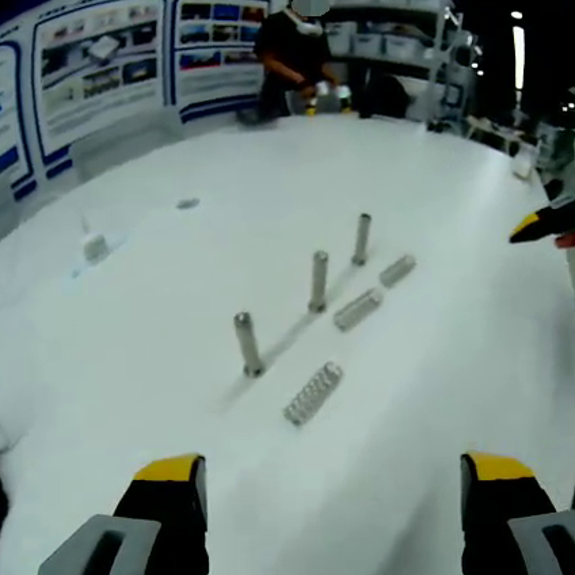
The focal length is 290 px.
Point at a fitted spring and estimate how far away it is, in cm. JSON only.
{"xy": [326, 379], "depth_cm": 20.8}
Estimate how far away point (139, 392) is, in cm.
18.7
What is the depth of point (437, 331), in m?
0.25
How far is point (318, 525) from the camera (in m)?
0.14
